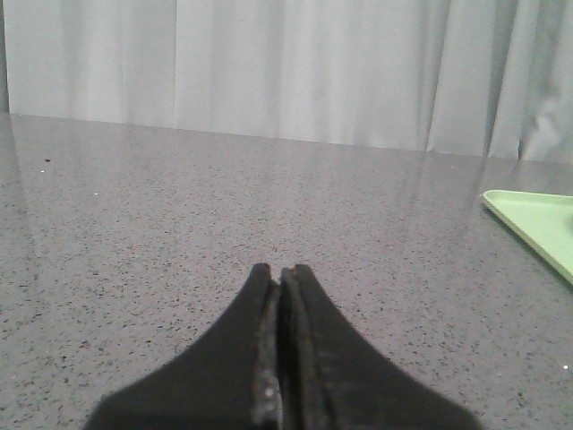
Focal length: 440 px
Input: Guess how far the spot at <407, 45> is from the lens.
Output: 71.2 centimeters
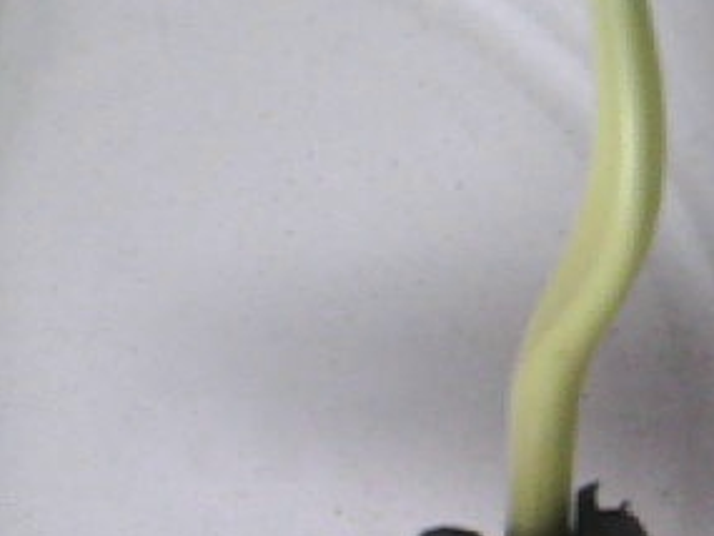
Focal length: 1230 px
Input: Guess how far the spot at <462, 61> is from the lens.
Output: 17.6 centimeters
